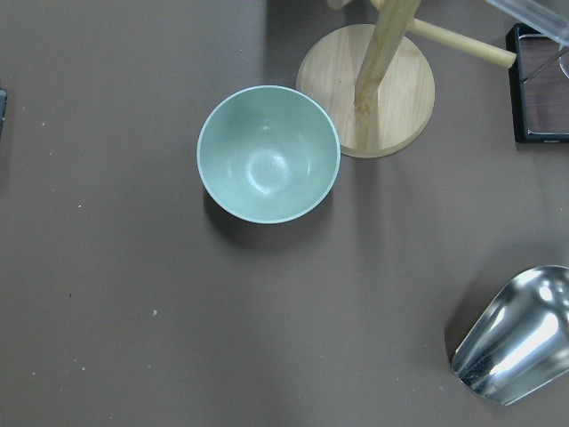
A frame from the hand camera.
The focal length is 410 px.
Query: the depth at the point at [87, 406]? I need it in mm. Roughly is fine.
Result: around 404 millimeters
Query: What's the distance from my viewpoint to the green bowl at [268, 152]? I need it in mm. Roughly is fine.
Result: around 434 millimeters
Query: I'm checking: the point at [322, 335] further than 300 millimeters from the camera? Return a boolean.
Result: true
